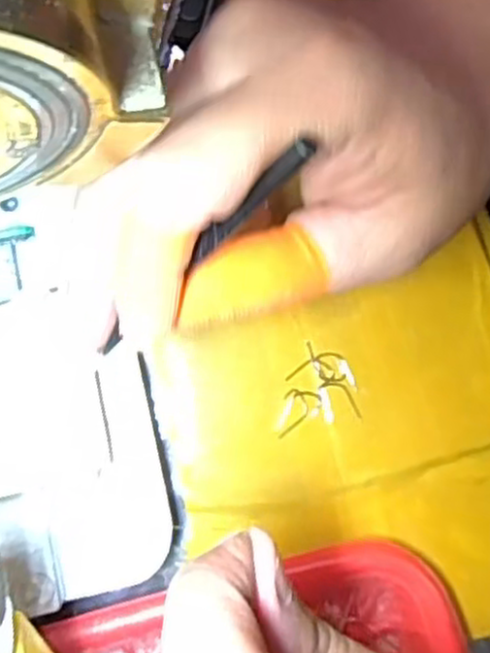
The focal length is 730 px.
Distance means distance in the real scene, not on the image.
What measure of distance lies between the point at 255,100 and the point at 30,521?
143mm

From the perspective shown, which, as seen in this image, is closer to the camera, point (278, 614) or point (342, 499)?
point (278, 614)

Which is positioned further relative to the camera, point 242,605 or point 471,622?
point 471,622

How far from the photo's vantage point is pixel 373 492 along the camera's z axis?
26.0 cm

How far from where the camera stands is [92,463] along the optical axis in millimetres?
234

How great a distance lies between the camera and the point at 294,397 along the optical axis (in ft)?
0.85

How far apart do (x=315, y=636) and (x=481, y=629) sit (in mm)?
115

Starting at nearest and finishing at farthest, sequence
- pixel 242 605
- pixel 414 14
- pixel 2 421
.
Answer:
pixel 242 605, pixel 414 14, pixel 2 421

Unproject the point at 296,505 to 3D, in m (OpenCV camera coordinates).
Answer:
(0.015, 0.054, 0.255)

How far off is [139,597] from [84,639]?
0.063 feet

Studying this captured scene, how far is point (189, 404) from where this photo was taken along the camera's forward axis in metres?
0.26

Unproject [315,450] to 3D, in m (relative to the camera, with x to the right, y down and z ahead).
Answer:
(0.022, 0.037, 0.257)

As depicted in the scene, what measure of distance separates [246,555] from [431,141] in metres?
0.10

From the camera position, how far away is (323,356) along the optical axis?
0.26 metres

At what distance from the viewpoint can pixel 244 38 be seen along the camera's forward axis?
6.42 inches

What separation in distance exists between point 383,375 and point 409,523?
0.152 ft

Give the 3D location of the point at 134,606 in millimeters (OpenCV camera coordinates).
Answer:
(-35, 80, 239)

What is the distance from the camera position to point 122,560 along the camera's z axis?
0.23m

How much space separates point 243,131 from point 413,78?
1.80 inches

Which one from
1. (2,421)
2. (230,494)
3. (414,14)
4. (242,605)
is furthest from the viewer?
(230,494)

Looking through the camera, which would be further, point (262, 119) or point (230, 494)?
point (230, 494)

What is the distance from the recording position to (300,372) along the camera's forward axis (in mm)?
259

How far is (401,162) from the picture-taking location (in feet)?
0.57
